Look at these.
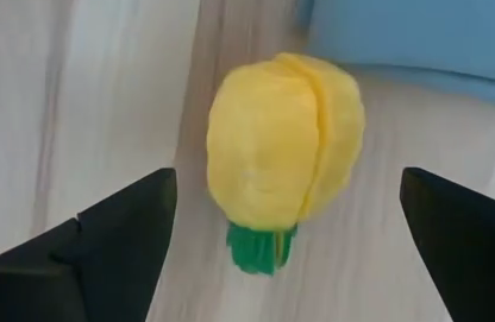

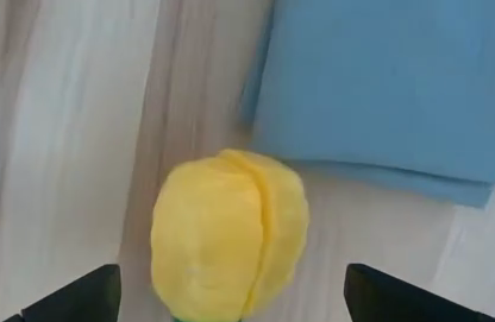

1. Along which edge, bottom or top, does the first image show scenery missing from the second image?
bottom
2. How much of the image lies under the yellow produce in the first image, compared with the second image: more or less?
more
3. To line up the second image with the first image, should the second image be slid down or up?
up
